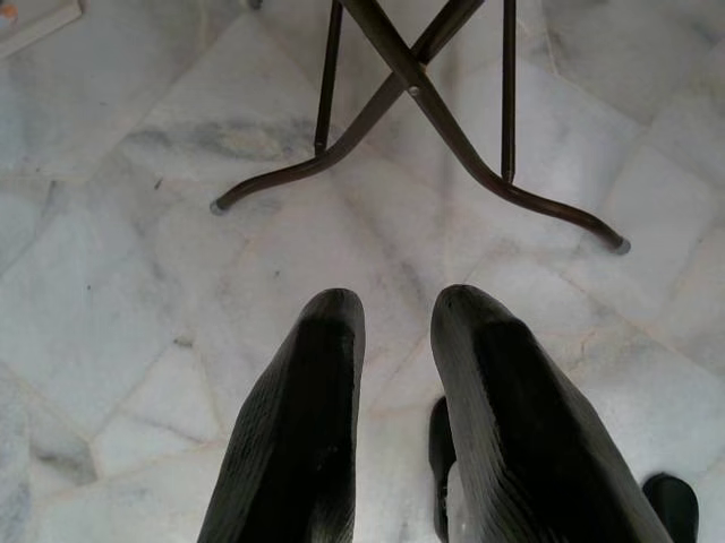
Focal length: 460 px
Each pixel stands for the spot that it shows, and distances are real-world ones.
How far is the spot at pixel [211, 226] to the spot at pixel [193, 448]? Roughly is fine. Answer in a sentence. I get 34cm.
Quick one: the spot at pixel [212, 54] nearer the lens than the spot at pixel [193, 448]? No
Figure out whether the spot at pixel [35, 199] or the spot at pixel [87, 451] is nearer the camera. Answer in a sentence. Pretty sure it's the spot at pixel [87, 451].
What's the distance to the spot at pixel [211, 226] from the camera position? Roughly is fine. Answer in a sentence. It's roughly 75cm from the lens.
depth from camera for the spot at pixel [19, 212]
Roughly is fine. Answer in a sentence. The spot at pixel [19, 212] sits about 81cm away.
From the camera, how far is the spot at pixel [102, 194]? Roughly is fine. Tell me briefly. Maybe 80cm.
